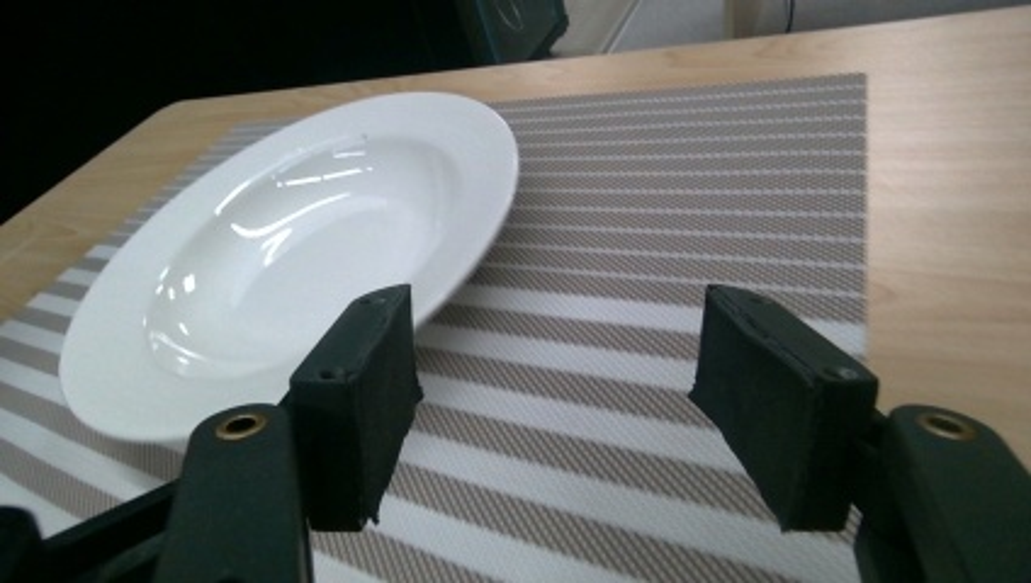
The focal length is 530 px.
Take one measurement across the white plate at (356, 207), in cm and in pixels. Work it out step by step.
Real span: about 20.4 cm
Opposite edges: (62, 382), (513, 138)
Span in pixels = sqrt((513 - 62)^2 + (382 - 138)^2) = 513 px
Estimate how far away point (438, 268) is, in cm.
19.0
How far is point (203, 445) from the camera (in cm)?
6.2
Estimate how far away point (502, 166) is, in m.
0.21
